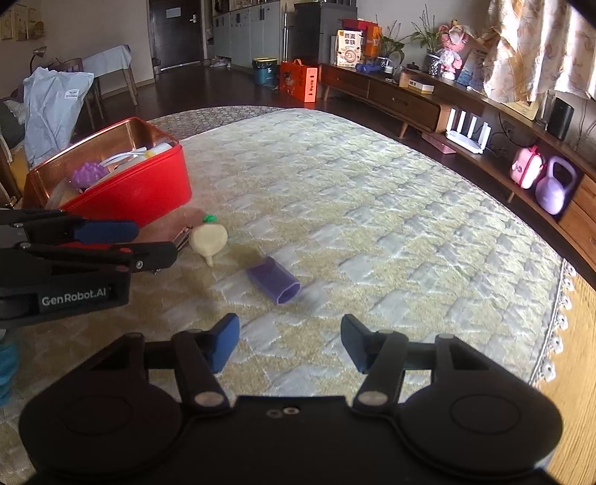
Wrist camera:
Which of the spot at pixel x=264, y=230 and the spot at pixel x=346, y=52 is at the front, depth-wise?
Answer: The spot at pixel x=264, y=230.
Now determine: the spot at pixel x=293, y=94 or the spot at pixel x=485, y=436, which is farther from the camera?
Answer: The spot at pixel x=293, y=94.
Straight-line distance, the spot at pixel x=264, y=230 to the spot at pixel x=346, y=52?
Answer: 2.14 m.
